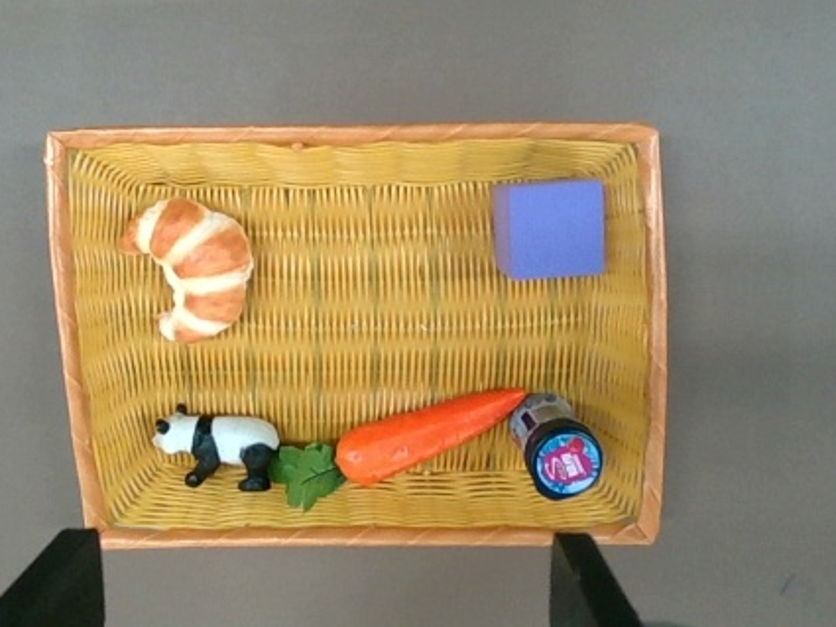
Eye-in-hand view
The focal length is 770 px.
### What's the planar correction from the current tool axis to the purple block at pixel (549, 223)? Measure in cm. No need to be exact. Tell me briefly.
Shift 12 cm right and 8 cm up.

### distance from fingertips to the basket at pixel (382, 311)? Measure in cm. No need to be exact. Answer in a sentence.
Distance from the claw tips to the basket at pixel (382, 311) is estimated at 40 cm.

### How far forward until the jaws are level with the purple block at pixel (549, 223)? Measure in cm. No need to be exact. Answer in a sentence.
The gripper's remaining advance to be level with the purple block at pixel (549, 223) is 33 cm.

